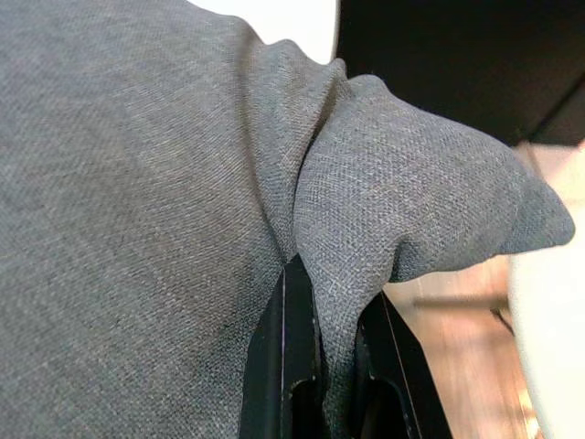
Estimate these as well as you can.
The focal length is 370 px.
[request] Report the point-to-point distance between point (404, 144) and the fabric at (184, 183). Measure in centimeters. Roughly is fine.
[reply] About 6 centimetres.
[request] Camera distance of the fabric at (184, 183) in centimeters? Roughly is fine.
[reply] About 10 centimetres.
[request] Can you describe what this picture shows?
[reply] A close-up of black gripper jaws pinching a fold of grey woven cloth, with blurry white and black shapes and a light brown floor behind it.
[request] Of point (25, 405) and point (197, 193), is the latter farther from the camera? True or false?
[reply] True.
[request] Say the depth of point (87, 391). Measure in centimeters. Roughly is fine.
[reply] About 7 centimetres.
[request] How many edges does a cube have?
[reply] Twelve
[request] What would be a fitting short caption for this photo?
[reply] Gripper pinching grey cloth
